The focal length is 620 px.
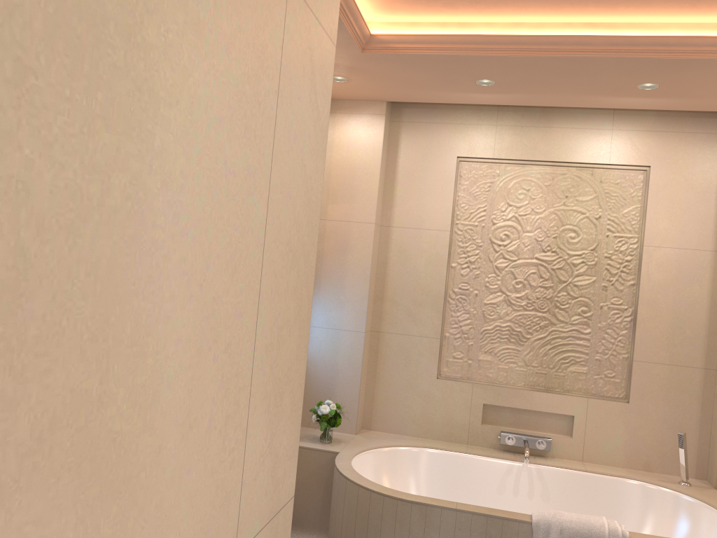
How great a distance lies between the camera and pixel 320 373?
12.1 feet

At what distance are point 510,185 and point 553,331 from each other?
0.88 meters

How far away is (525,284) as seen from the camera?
3.61 meters

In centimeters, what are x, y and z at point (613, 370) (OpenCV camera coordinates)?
(143, 57, 350)

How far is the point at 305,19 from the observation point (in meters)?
0.74

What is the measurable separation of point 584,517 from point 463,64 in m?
2.05

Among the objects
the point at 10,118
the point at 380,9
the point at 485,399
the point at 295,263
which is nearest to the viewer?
the point at 10,118

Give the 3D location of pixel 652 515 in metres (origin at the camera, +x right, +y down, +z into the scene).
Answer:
(1.51, 1.26, 3.18)

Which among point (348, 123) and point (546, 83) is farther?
point (348, 123)

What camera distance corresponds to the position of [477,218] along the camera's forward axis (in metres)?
3.68

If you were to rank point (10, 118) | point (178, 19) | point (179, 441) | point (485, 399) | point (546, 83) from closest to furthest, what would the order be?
point (10, 118), point (178, 19), point (179, 441), point (546, 83), point (485, 399)

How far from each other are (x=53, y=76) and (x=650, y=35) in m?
2.81

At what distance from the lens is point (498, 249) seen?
3647mm

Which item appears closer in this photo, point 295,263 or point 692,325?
point 295,263

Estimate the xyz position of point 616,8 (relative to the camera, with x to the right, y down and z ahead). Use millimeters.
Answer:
(1046, -1057, 2517)

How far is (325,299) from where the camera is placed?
3.69m

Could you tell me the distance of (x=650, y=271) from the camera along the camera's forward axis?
11.3 feet

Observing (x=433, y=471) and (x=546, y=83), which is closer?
(x=546, y=83)

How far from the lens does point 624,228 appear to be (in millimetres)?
3502

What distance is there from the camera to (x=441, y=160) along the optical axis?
3.71 meters

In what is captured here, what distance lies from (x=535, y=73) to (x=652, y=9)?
0.57 metres

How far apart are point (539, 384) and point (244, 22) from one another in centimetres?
334

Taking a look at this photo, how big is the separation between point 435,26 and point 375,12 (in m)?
0.28
